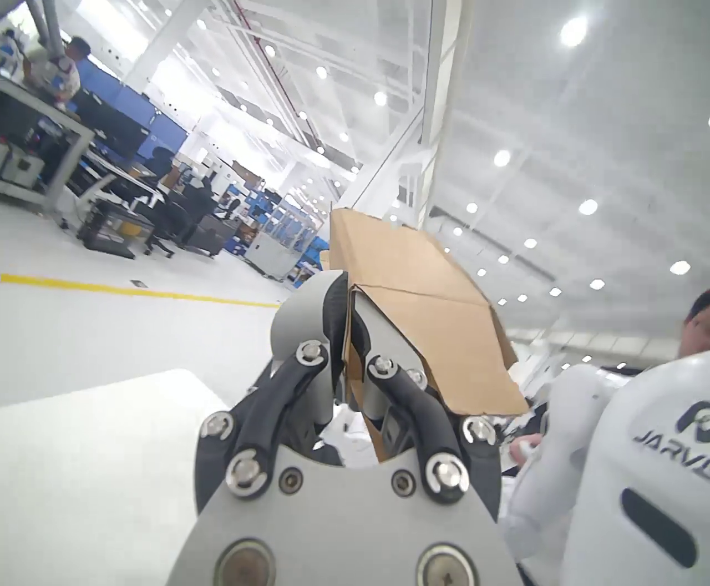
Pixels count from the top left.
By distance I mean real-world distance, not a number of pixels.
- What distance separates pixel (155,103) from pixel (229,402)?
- around 764.2 centimeters
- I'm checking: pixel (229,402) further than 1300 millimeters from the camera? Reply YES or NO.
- YES
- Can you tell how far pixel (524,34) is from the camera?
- around 277.5 centimeters
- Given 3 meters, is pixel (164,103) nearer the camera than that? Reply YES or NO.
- NO
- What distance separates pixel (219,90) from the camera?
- around 681.4 centimeters
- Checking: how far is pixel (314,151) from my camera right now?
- around 731.1 centimeters
